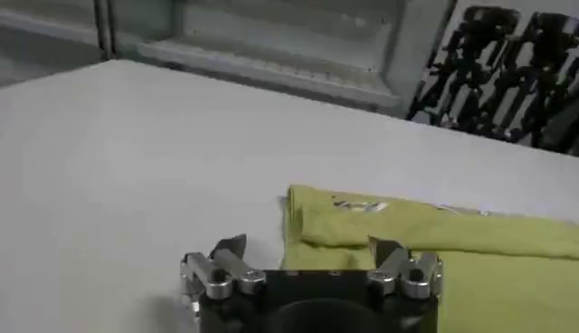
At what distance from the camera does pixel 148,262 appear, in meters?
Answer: Somewhere near 0.197 m.
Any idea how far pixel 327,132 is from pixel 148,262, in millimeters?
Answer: Close to 324 mm.
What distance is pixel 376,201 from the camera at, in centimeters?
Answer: Maybe 30.9 cm.
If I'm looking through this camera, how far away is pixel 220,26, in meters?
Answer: I'd estimate 1.279 m.
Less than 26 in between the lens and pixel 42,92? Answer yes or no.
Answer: Yes.
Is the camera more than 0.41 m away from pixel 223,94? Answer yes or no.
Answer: Yes.
